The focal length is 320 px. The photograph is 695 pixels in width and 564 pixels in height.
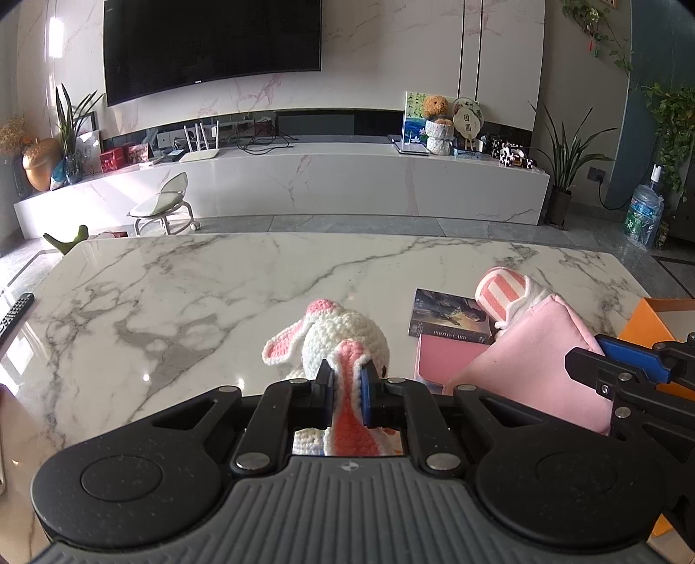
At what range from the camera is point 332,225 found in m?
1.47

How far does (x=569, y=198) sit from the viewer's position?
1.47 metres

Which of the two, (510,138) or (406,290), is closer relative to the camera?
(406,290)

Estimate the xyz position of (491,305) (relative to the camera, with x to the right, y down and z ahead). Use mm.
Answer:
(147, 16, 315)

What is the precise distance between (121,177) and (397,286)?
166.6 cm

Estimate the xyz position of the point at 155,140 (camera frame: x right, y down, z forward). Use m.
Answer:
(-1.115, -0.862, 1.475)

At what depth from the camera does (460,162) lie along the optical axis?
137.9 cm

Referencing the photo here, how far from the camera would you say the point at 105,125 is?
1.36 metres

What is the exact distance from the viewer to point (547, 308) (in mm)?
161

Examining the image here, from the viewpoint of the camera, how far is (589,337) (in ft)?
0.46

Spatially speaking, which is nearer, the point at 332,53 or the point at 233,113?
the point at 332,53

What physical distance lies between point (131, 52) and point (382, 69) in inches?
52.38

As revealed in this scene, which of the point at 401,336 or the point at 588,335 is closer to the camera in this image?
the point at 588,335

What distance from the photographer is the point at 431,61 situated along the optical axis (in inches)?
50.87

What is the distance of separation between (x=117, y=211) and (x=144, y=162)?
1.029 feet

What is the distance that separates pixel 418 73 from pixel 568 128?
1.00 metres

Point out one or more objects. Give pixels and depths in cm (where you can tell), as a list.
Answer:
- remote [13,317]
- dark photo-card box [448,317]: 33.3 cm
- white crochet rabbit [343,336]
- marble table [209,282]: 41.3 cm

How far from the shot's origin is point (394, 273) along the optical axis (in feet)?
1.44
